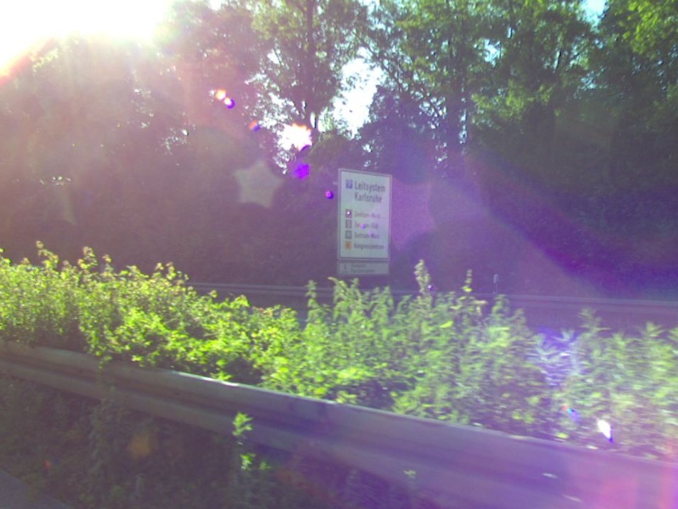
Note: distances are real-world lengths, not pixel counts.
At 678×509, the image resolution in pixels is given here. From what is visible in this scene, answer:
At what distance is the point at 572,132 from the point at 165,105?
31.0 m

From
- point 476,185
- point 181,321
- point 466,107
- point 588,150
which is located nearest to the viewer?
point 181,321

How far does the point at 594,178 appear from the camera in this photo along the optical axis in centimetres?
2022

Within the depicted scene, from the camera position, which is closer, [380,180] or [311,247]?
[380,180]

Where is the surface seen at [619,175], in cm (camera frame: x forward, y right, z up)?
(2011, 818, 224)

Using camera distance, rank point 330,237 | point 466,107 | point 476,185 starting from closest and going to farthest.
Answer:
point 476,185 → point 330,237 → point 466,107

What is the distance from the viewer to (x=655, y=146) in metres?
20.2

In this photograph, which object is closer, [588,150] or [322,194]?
[588,150]

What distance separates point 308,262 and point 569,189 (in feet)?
36.8

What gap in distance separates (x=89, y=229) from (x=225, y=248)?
15109mm

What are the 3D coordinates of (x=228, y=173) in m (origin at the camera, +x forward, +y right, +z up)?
(32.69, -4.91, 3.58)

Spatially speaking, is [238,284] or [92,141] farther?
[92,141]

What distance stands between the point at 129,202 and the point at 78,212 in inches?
123

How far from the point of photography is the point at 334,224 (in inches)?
1060

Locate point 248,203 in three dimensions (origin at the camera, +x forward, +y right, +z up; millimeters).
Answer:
(30575, -3789, 2109)

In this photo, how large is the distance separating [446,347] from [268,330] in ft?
26.3

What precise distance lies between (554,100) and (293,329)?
16845 millimetres

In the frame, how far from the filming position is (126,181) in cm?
4283

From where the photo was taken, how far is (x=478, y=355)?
12.8 meters

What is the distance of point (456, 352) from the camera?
13265 millimetres

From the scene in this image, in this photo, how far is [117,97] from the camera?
4362cm

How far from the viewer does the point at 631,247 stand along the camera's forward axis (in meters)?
19.5

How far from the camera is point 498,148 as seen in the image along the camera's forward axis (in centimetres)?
2301
